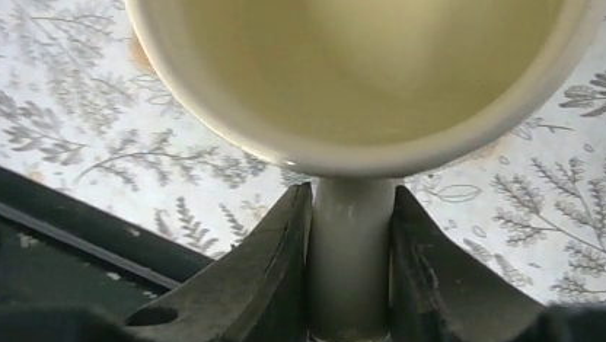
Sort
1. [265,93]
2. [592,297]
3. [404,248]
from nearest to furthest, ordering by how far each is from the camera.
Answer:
[404,248] → [265,93] → [592,297]

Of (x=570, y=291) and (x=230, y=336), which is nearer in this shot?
(x=230, y=336)

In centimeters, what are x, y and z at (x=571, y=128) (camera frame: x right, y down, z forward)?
(11.9, -1.9, 27.0)

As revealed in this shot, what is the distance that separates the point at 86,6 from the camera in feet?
1.269

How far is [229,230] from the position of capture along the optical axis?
366mm

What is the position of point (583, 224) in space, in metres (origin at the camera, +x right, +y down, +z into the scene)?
(0.126, 0.024, 0.275)

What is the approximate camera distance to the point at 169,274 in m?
0.398

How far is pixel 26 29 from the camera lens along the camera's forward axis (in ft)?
1.356

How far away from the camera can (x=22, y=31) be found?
41.5cm

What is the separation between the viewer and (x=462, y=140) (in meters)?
0.105

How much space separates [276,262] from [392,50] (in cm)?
6.0

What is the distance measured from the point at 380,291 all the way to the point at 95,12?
316 mm

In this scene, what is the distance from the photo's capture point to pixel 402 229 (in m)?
0.114

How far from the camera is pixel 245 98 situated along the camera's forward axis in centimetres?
12.6

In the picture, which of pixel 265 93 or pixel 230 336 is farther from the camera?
pixel 265 93

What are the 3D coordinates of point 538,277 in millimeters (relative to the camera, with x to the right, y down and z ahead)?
(110, 49, 289)

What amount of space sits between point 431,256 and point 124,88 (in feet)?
1.046

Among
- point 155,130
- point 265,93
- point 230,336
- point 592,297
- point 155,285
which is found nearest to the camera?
point 230,336

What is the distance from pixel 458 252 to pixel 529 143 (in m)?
0.198

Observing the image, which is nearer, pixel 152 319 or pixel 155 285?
pixel 152 319

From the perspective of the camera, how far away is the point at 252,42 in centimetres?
14.1

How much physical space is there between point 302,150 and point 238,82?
0.091ft

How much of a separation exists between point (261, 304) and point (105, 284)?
359 mm
